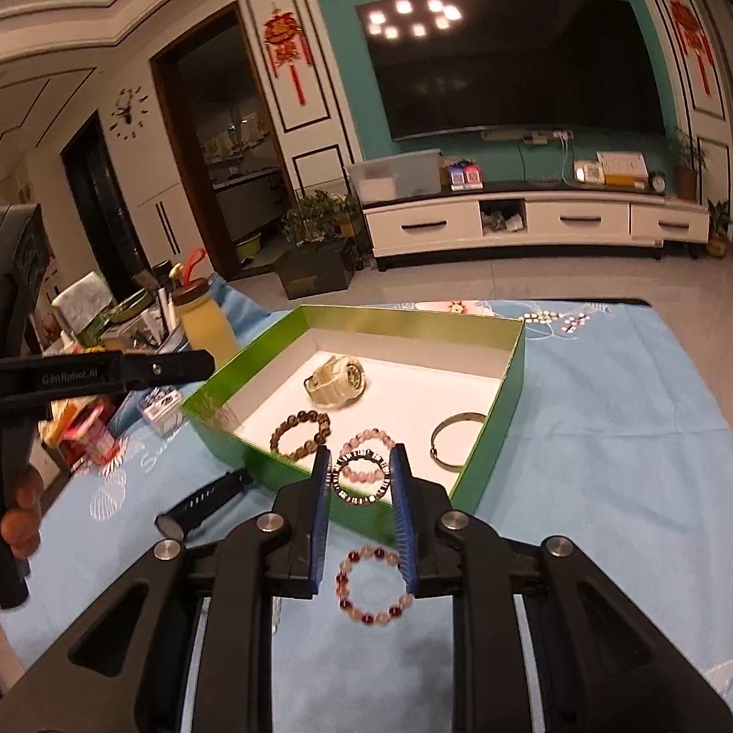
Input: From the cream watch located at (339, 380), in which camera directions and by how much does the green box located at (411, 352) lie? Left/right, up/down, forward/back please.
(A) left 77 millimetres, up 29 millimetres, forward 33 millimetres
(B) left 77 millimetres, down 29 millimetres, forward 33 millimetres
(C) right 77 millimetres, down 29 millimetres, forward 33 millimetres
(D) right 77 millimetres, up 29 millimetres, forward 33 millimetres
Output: D
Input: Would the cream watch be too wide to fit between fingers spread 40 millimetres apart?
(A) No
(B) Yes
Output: B
